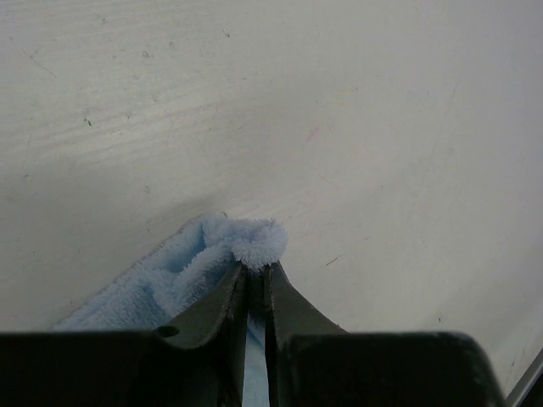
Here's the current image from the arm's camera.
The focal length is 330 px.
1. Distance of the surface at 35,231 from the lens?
13.3 centimeters.
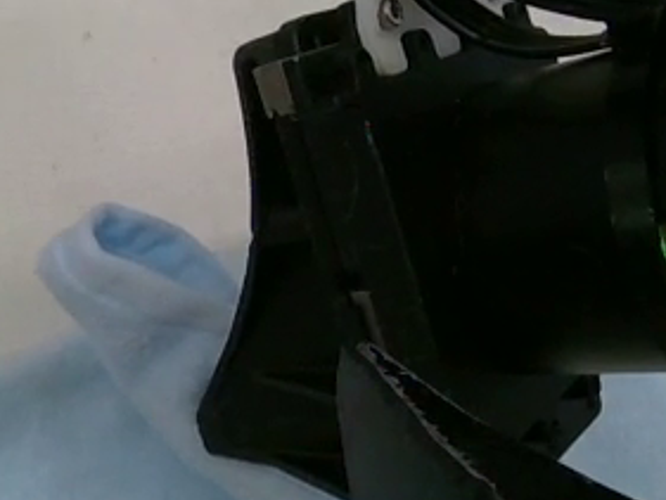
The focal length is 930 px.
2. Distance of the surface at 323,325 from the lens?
20.3 centimeters.
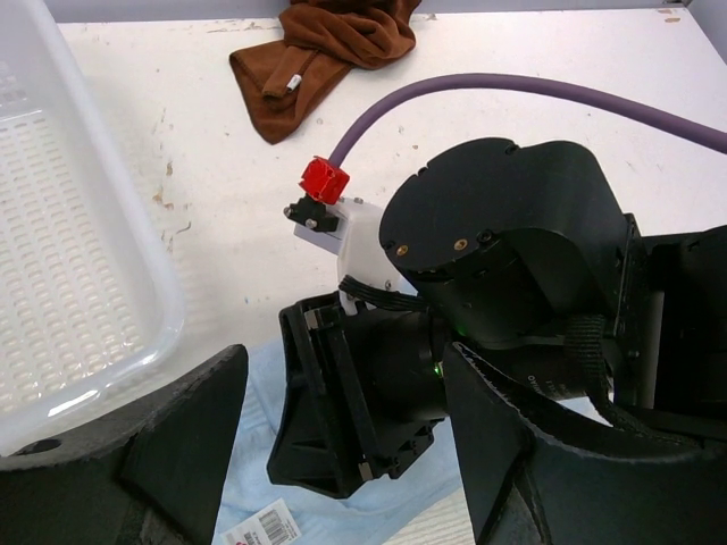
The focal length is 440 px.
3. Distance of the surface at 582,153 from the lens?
13.5 centimeters.
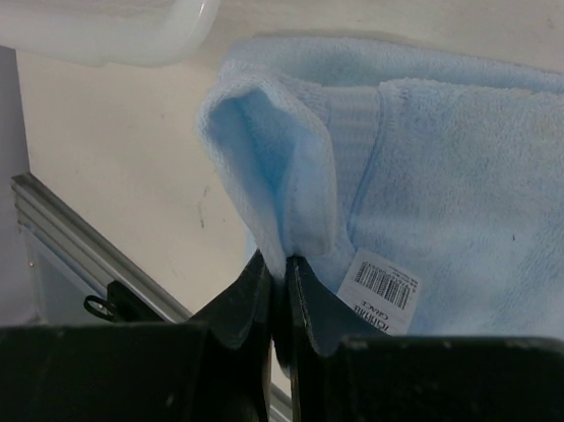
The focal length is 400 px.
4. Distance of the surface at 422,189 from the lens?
18.2 centimeters.
